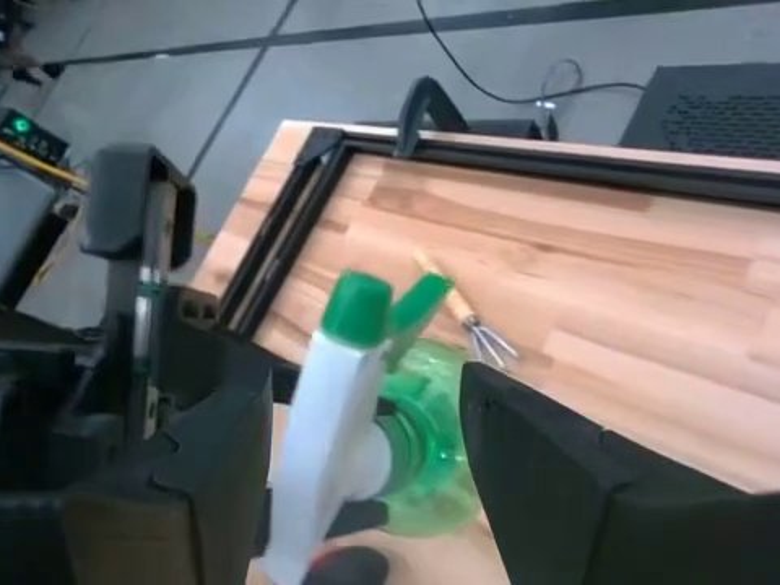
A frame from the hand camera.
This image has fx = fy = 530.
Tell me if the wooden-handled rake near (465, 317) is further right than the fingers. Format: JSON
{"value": true}
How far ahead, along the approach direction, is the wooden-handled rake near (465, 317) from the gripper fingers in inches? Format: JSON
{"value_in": 13.3}
